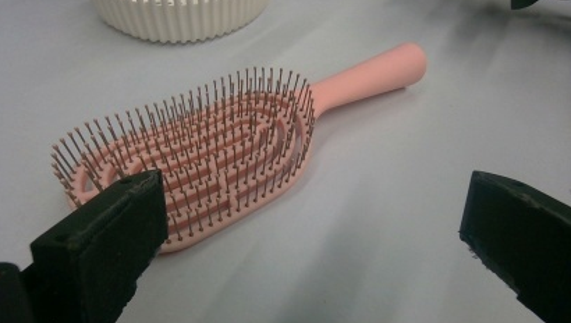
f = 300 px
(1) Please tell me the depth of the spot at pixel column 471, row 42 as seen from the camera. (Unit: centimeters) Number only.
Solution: 29.0
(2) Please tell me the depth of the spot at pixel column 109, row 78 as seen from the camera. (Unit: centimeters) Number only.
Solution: 19.8
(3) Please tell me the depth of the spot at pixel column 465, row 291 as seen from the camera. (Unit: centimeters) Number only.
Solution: 14.4
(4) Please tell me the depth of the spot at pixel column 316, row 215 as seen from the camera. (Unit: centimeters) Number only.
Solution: 15.9
